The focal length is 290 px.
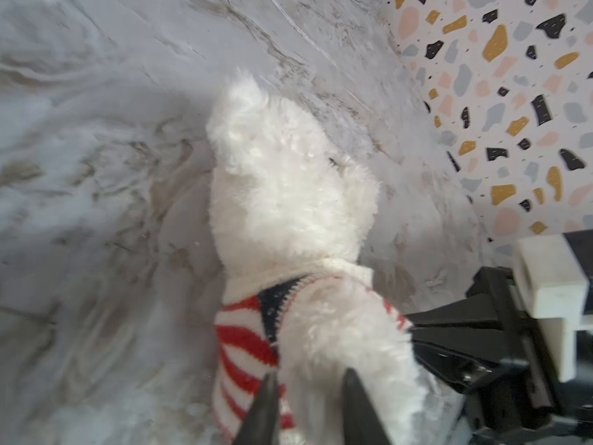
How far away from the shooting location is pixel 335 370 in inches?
3.39

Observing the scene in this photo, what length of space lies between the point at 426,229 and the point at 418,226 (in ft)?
0.079

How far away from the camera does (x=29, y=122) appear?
19.1cm

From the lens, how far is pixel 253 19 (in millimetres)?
363

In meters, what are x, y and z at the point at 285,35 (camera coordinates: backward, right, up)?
(-0.393, -0.014, 0.231)

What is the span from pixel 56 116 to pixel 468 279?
56.0 centimetres

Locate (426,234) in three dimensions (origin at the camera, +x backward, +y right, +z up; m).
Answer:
(-0.451, 0.203, -0.019)

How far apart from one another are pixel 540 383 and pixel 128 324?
0.256 meters

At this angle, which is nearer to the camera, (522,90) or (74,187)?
(74,187)

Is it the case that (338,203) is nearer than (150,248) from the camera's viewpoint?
Yes

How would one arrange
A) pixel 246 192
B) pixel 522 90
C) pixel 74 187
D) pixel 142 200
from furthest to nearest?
pixel 522 90 → pixel 142 200 → pixel 74 187 → pixel 246 192

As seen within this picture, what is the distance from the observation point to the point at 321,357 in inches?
3.51

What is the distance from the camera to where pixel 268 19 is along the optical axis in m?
0.380

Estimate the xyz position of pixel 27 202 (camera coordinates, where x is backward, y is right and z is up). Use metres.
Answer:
(-0.177, -0.154, 0.011)

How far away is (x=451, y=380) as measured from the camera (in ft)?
0.712

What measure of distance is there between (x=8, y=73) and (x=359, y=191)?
0.755 feet

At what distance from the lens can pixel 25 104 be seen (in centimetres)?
19.2

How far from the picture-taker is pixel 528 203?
613mm

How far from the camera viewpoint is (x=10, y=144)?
0.594 feet

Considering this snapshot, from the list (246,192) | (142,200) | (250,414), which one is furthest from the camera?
(142,200)

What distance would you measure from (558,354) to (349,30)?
20.90 inches

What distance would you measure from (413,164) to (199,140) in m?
0.379

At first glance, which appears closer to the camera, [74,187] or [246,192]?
[246,192]
